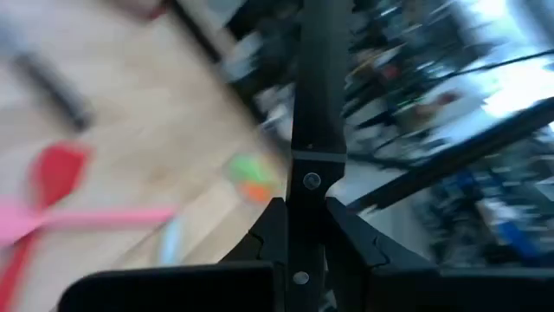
### What's the range from the camera to the spot at pixel (487, 56) in cm? Round it. Leave out the unit.
326

### How long would a straight line from the spot at pixel (487, 56) to the spot at pixel (303, 126) be in cm? Round it. Leave out the unit.
416

### Let me know the depth of the spot at pixel (282, 205). Measure in cm. Round it. Leave out the unit.
10

### Depth estimate for the spot at pixel (501, 72), please. Measure in cm. Round it. Leave out the unit.
333

### What's the length of the vector from the spot at pixel (501, 72) to the spot at pixel (530, 215) in cm? Round it. Leave out the unit.
195

### I'd like to know which is nearer the camera: the spot at pixel (530, 215) or the spot at pixel (303, 126).
spot at pixel (303, 126)

### Can you measure the spot at pixel (282, 205) to the spot at pixel (491, 42) in cm? Round it. Leave out the unit.
415

